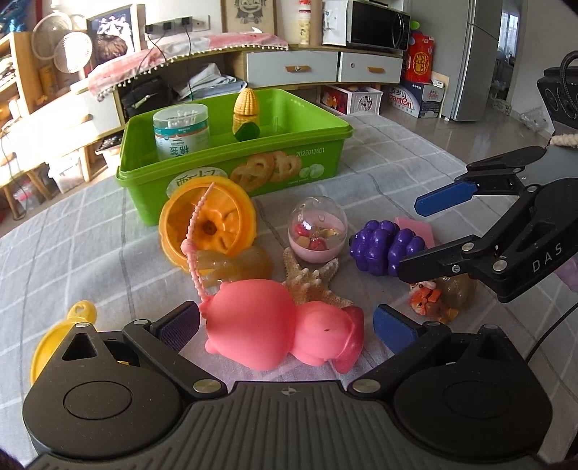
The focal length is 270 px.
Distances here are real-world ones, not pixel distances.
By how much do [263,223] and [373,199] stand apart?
0.130 m

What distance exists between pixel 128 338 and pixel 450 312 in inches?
8.14

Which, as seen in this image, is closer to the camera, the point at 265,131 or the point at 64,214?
the point at 64,214

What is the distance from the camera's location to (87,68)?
2.474ft

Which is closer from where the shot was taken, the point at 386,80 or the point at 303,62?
the point at 303,62

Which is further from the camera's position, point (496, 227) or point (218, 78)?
point (218, 78)

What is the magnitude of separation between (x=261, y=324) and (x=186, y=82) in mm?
1181

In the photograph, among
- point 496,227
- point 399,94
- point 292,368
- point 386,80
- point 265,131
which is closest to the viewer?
point 496,227

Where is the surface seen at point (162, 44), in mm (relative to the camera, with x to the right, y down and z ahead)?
(-524, -827, 800)

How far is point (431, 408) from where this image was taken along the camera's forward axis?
4.7cm

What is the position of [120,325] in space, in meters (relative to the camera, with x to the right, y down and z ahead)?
(-0.132, 0.064, 0.177)

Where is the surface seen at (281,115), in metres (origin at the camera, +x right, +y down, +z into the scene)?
(-0.011, -0.215, 0.416)

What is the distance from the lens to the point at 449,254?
128 mm

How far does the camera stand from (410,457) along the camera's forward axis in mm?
35

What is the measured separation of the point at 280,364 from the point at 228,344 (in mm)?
50

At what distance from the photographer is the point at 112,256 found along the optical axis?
0.223m

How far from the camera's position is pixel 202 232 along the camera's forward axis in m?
0.229

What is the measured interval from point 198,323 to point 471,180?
220 mm

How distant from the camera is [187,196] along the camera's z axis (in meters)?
0.217

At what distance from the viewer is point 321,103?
1.503m

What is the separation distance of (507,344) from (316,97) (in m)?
1.714

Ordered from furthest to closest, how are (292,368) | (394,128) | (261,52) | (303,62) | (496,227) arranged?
(303,62)
(261,52)
(394,128)
(292,368)
(496,227)

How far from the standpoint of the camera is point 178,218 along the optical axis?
221mm
